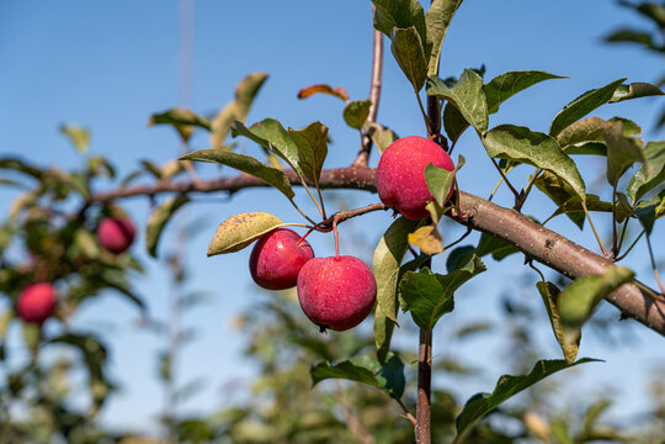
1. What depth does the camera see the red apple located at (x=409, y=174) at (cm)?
46.9 centimetres
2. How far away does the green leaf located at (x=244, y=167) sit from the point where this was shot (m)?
0.528 metres
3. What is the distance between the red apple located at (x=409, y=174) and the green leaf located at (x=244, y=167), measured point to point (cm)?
11.6 centimetres
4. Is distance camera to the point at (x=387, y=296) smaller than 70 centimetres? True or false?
true
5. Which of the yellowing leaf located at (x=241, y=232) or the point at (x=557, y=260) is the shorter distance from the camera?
the point at (x=557, y=260)
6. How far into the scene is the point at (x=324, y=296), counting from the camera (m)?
0.508 metres
